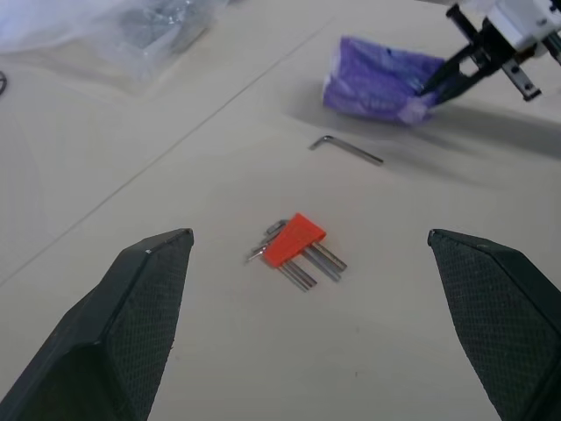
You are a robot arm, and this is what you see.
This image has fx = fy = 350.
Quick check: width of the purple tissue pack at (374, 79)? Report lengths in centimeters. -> It's about 10.7 cm across.
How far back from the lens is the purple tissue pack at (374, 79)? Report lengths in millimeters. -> Its depth is about 347 mm.
